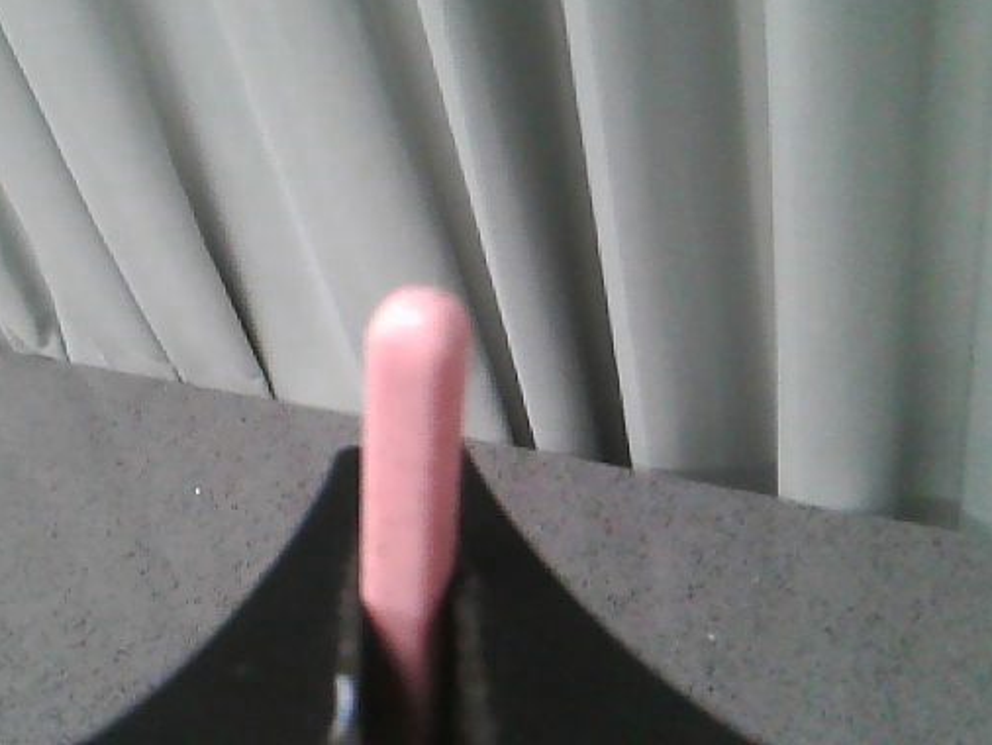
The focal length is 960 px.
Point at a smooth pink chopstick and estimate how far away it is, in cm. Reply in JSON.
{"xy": [416, 332], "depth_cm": 7.4}
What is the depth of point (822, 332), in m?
0.472
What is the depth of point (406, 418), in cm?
7.6
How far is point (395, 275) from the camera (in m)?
0.589
